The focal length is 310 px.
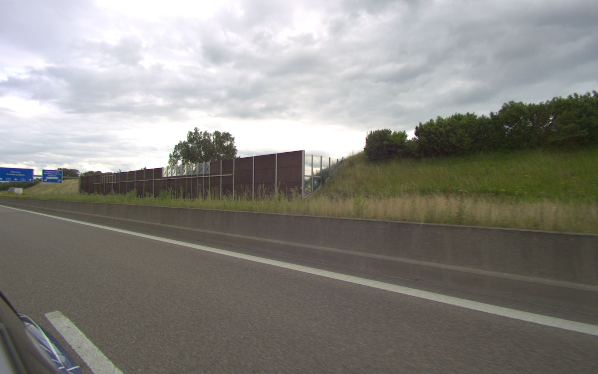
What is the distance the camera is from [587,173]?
26574 mm

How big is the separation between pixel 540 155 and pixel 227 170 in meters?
40.8

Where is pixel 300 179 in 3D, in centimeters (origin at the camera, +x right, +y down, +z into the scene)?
(74, -85, 3987)

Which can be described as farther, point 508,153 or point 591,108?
point 508,153

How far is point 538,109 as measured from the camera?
32643 millimetres

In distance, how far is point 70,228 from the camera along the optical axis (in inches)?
508

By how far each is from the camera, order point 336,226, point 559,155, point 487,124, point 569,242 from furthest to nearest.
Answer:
point 487,124
point 559,155
point 336,226
point 569,242

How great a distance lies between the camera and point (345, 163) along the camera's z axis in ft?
160

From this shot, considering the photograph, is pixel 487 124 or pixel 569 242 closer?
pixel 569 242

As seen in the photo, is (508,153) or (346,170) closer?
(508,153)

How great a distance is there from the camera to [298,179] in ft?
131

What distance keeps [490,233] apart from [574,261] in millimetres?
939

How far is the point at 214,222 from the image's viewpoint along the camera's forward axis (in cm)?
890

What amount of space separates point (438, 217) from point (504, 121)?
34.8m

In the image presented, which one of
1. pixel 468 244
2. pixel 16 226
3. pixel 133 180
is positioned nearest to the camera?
pixel 468 244

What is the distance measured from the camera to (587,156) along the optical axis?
93.6 ft

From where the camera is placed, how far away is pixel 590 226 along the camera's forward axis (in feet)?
14.6

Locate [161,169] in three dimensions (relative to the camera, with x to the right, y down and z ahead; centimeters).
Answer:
(-2861, -345, 6687)

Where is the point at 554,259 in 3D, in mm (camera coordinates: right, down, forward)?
(3355, 922, 4001)

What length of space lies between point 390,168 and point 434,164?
547 cm

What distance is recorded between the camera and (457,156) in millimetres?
37473

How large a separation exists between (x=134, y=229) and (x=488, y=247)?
38.8 ft

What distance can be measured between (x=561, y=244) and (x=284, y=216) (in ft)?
15.9
